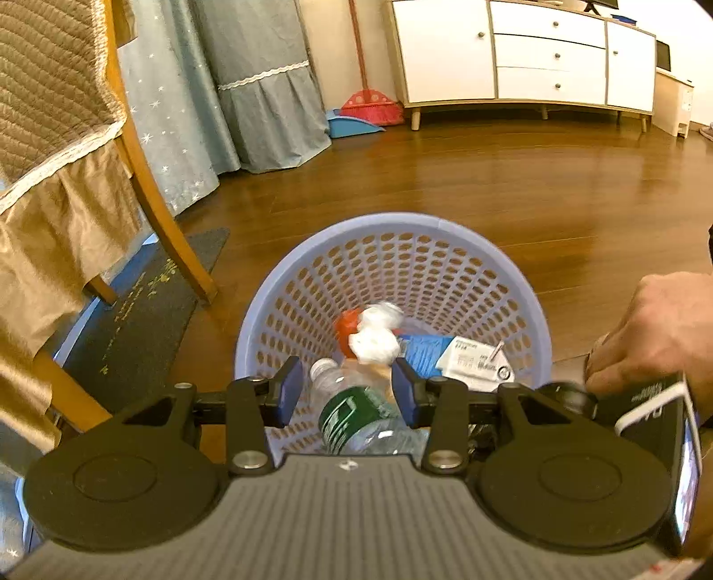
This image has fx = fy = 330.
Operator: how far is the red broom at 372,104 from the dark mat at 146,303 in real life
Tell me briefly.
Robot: Close to 117.5 centimetres.
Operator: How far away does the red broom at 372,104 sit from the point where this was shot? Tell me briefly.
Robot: The camera is 130.3 centimetres from the red broom at 372,104.
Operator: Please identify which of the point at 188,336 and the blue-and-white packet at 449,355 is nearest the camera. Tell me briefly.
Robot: The blue-and-white packet at 449,355 is nearer.
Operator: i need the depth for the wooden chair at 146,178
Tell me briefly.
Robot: Estimated at 46.5 centimetres.
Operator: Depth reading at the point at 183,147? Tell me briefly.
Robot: That's 97.3 centimetres.
